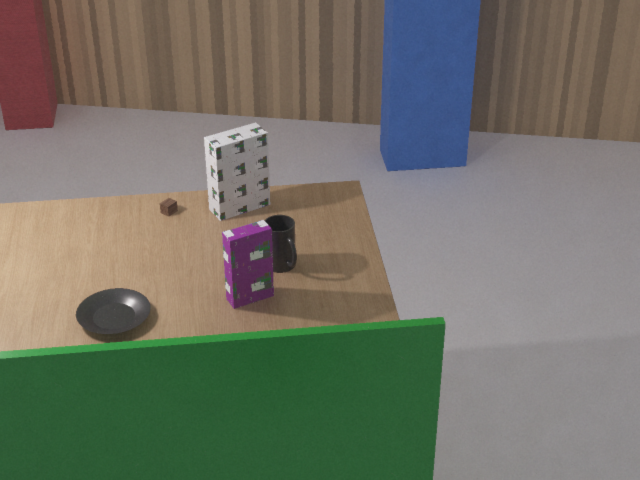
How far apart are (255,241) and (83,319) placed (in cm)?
41.2

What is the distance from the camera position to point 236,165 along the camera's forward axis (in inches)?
103.18

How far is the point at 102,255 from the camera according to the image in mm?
2558

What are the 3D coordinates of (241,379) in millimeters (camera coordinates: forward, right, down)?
(1943, -142, 253)

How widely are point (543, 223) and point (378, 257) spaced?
1915mm

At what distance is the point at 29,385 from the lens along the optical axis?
1.892 m

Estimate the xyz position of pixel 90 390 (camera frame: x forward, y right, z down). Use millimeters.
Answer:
(1915, -410, 269)

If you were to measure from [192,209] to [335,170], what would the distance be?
1.978 metres

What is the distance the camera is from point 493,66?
474.3 centimetres

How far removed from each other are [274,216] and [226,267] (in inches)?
8.12

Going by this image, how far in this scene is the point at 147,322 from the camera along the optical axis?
2349mm

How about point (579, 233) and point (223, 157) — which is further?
point (579, 233)

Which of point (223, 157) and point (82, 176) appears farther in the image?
point (82, 176)

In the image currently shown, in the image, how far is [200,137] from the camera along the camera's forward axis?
4.896 metres

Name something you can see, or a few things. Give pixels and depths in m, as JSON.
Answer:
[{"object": "mug", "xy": [283, 242], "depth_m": 2.452}, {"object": "box", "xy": [237, 171], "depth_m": 2.632}]

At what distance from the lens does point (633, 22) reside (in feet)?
14.893

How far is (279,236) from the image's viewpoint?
8.006ft
